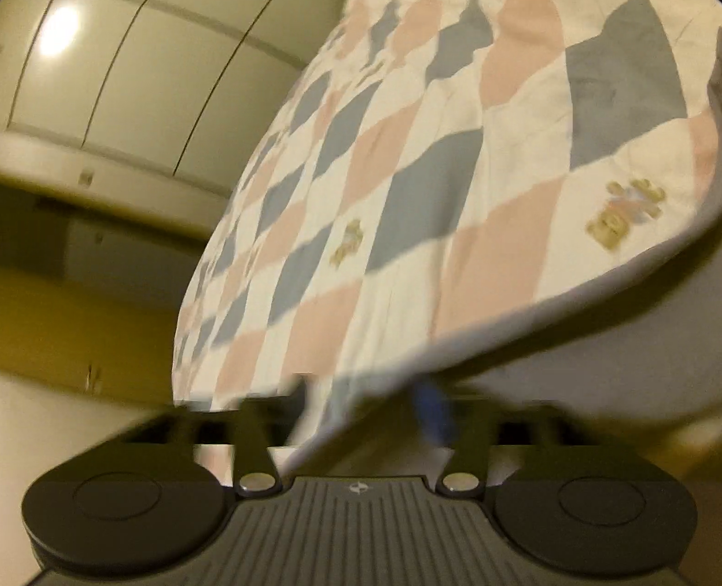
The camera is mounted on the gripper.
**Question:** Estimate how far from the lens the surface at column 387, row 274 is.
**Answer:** About 0.411 meters.

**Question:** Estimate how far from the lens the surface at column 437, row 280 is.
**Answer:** About 0.352 meters.

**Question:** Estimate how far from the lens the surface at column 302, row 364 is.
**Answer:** About 0.502 meters.

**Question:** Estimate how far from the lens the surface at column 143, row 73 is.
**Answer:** About 1.283 meters.

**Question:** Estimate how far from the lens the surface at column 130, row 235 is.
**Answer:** About 2.889 meters.

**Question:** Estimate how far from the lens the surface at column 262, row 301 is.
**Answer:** About 0.675 meters.

